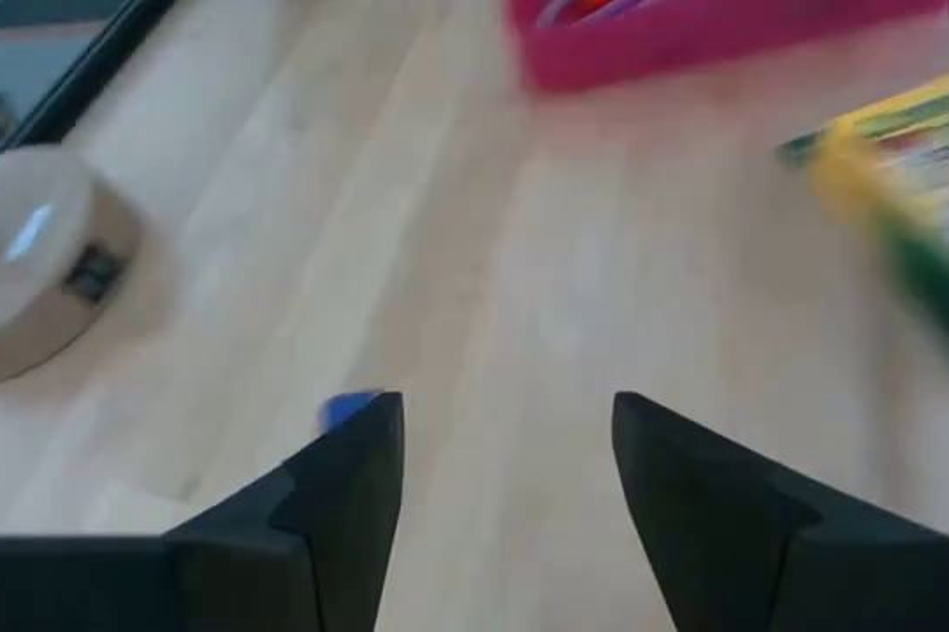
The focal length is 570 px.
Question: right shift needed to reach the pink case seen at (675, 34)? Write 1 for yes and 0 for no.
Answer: 1

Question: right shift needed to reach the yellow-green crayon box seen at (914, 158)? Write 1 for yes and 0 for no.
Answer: 1

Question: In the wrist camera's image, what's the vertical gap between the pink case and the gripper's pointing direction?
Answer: up 9.1 centimetres

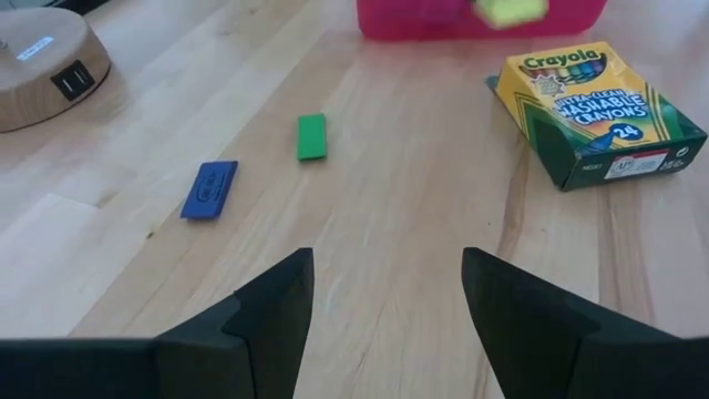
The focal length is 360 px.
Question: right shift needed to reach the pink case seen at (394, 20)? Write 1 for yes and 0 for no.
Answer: 1

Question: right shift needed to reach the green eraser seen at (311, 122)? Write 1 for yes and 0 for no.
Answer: 0

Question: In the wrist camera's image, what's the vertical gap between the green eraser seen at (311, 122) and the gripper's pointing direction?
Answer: up 2.2 centimetres

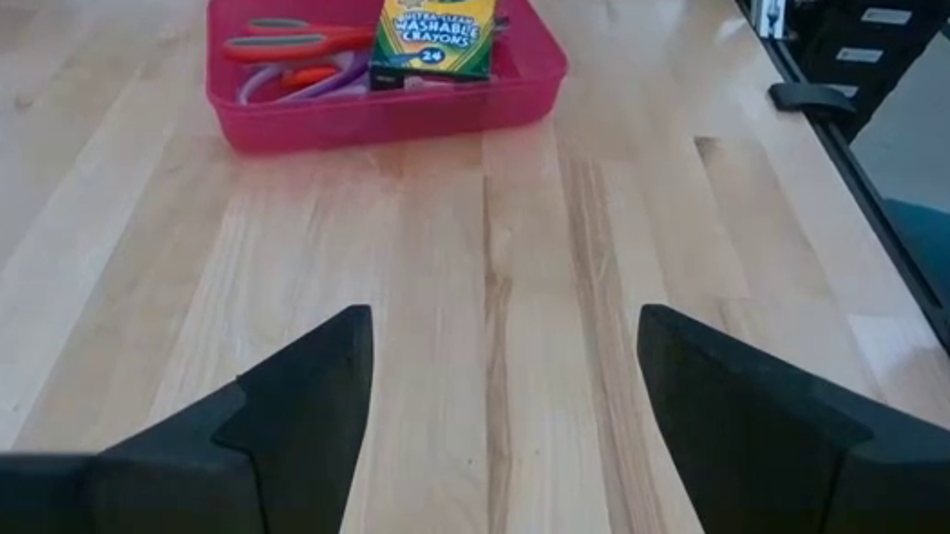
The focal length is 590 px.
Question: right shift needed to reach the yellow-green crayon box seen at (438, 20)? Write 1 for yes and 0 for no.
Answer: 0

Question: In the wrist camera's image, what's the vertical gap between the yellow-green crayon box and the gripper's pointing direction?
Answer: up 5.4 centimetres

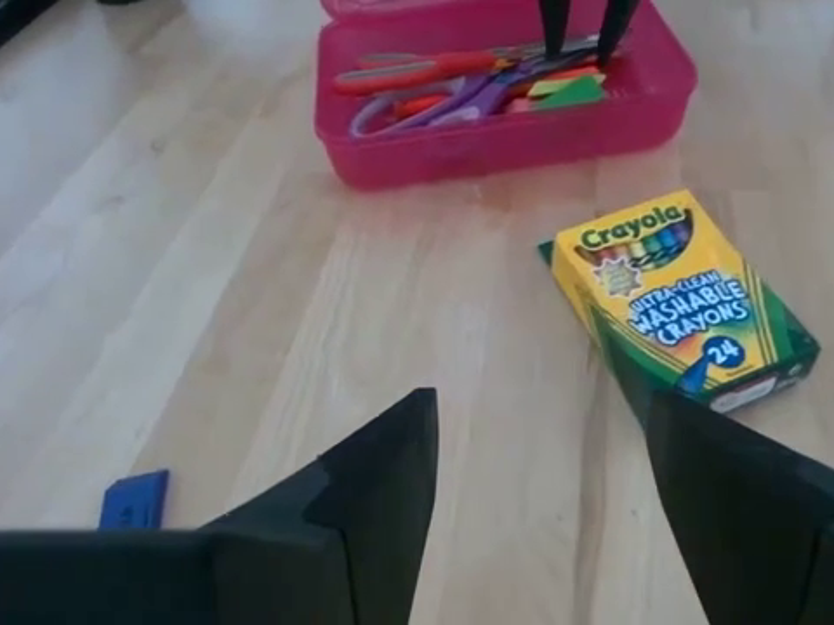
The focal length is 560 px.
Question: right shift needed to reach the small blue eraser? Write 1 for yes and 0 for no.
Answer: 0

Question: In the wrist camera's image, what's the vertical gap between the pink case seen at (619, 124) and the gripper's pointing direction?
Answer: up 5.0 centimetres

